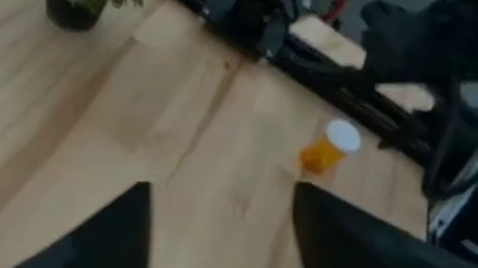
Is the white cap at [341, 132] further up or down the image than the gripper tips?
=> Up.
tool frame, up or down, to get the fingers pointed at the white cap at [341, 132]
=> Down.
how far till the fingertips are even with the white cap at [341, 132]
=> 38 cm.
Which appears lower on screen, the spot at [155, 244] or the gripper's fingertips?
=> The spot at [155, 244].
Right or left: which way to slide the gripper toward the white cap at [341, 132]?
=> Right.
